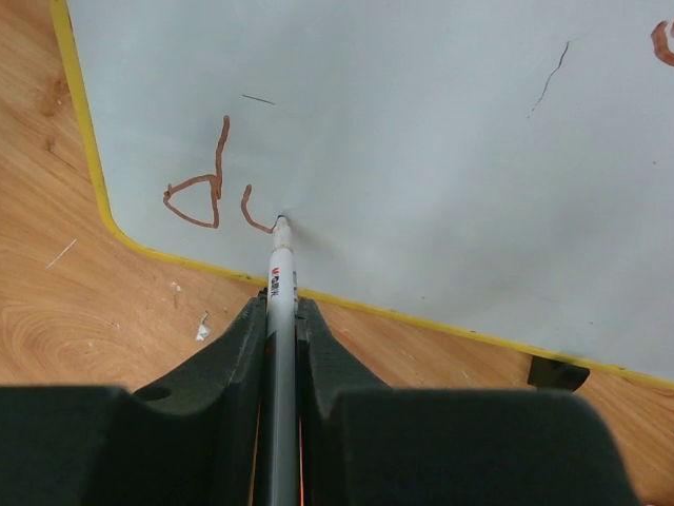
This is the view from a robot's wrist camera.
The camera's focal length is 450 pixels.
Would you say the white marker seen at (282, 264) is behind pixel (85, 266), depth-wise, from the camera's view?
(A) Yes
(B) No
B
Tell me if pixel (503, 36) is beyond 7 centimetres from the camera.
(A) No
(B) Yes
B
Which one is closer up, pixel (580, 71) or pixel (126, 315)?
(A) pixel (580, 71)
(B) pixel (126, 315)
A
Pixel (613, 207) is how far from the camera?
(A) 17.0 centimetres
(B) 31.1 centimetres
A
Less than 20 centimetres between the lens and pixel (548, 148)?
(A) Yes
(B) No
A
